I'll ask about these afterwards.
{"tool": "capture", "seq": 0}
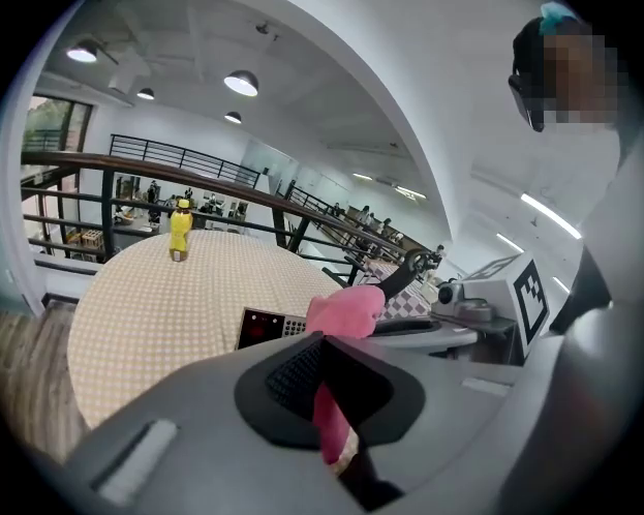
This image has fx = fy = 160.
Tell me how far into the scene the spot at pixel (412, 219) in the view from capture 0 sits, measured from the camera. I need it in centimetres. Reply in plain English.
Around 612 centimetres.
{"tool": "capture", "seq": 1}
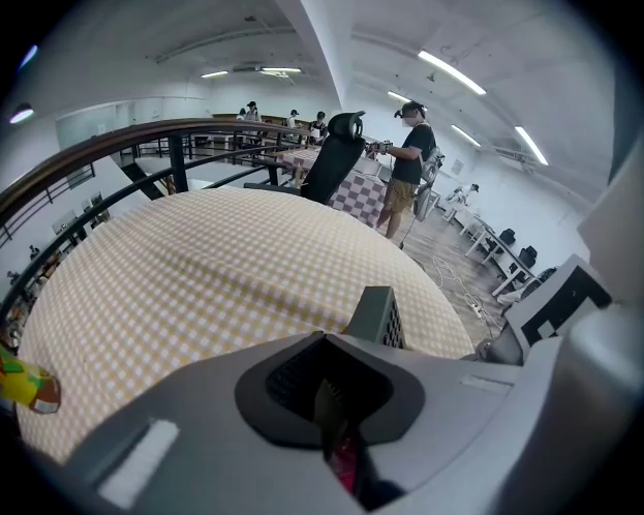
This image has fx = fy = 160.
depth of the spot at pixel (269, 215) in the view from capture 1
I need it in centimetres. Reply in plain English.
I'd estimate 39 centimetres.
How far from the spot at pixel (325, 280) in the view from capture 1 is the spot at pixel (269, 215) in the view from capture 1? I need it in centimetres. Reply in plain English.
Around 23 centimetres.
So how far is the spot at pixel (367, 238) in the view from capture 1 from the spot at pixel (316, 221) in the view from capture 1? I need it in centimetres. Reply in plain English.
Around 15 centimetres, point to point.
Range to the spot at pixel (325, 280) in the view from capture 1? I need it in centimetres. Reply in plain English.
28 centimetres from the camera.
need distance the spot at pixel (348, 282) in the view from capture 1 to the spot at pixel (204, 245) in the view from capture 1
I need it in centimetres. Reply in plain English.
It's about 30 centimetres.
